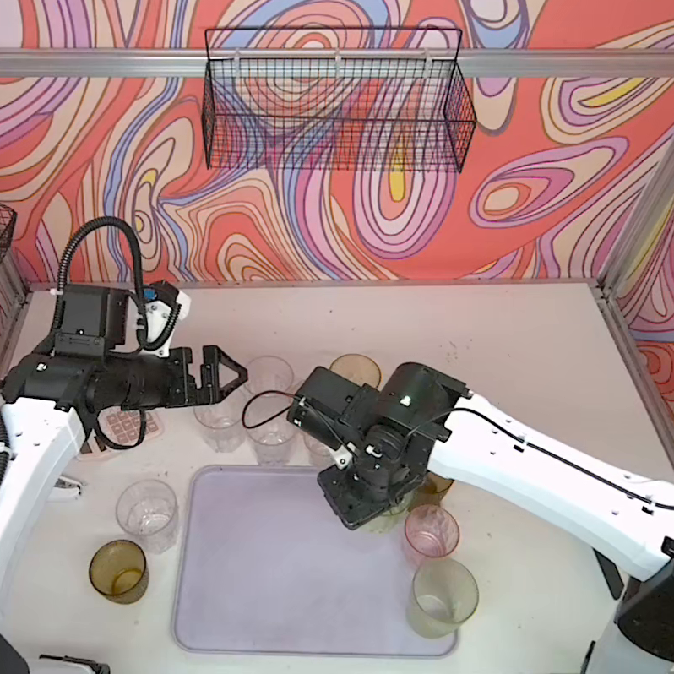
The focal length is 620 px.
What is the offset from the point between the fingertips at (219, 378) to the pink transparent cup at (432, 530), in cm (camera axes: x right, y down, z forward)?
29.6, 22.4, 10.6
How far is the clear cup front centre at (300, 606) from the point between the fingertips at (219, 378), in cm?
33.4
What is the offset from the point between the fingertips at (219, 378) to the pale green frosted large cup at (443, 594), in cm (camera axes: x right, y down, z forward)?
29.8, 29.4, 5.2
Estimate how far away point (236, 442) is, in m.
0.986
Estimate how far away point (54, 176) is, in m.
1.078
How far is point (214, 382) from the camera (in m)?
0.690
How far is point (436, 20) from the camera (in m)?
0.896
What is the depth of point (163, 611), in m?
0.843
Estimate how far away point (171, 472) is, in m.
0.978
